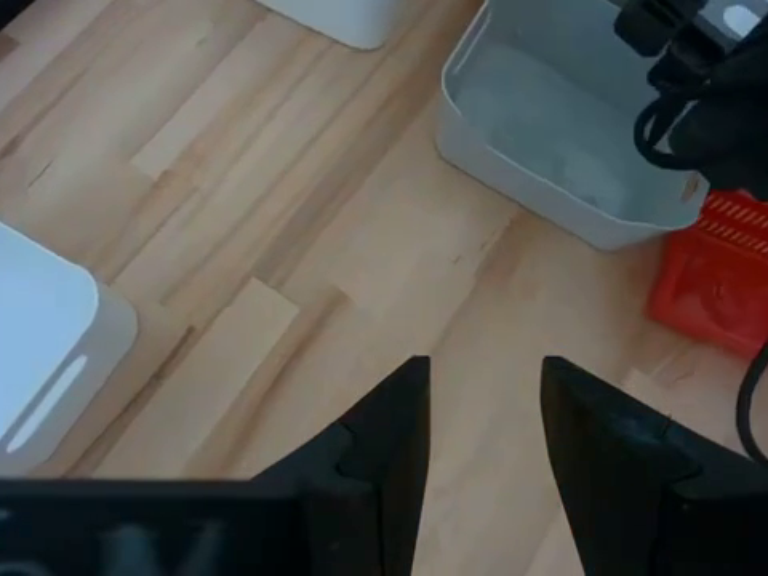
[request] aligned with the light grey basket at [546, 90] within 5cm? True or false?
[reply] false
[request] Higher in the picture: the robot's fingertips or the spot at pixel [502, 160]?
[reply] the spot at pixel [502, 160]
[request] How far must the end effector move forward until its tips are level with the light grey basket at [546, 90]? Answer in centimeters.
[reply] 37.4
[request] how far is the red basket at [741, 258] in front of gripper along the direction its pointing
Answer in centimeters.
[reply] 32.5
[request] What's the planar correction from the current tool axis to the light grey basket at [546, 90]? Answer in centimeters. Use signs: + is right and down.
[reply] (+7.4, -6.7)
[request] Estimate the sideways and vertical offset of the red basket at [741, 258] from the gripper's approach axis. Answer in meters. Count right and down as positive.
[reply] (+0.240, +0.066)
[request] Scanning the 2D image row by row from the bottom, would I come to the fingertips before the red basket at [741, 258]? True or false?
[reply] true
